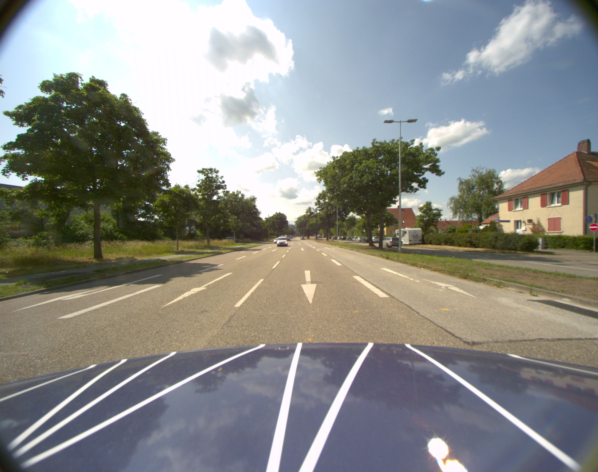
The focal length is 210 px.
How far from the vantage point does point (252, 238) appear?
7255cm

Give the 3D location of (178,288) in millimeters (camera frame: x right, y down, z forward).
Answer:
(-4338, 1790, 7492)

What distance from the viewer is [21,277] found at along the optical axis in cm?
928

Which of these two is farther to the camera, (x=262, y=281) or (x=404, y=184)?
(x=404, y=184)

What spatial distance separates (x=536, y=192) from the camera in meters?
23.2

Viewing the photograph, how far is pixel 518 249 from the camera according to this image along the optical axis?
59.7ft

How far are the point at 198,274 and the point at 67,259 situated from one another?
1245 centimetres

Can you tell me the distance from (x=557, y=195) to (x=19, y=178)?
43197 millimetres

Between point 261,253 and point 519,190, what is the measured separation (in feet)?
106

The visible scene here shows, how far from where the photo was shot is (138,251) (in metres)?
18.3

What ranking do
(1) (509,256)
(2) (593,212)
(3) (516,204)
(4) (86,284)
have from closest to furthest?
(4) (86,284) → (1) (509,256) → (2) (593,212) → (3) (516,204)

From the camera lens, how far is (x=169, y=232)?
152ft

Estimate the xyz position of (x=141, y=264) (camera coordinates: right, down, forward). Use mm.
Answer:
(-10389, 1730, 13736)

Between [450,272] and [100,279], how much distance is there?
14339 millimetres

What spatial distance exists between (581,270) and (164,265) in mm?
21975

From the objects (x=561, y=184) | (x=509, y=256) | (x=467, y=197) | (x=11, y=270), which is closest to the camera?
(x=11, y=270)

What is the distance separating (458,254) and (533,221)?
13818 mm

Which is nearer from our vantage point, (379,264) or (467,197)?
(379,264)

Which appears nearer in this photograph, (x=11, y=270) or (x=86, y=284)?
(x=86, y=284)

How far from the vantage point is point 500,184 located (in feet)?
123

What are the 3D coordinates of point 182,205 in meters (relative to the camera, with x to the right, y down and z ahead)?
(-13.41, -3.76, 23.84)

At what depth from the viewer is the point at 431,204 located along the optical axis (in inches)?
1312

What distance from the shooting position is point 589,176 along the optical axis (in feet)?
66.1
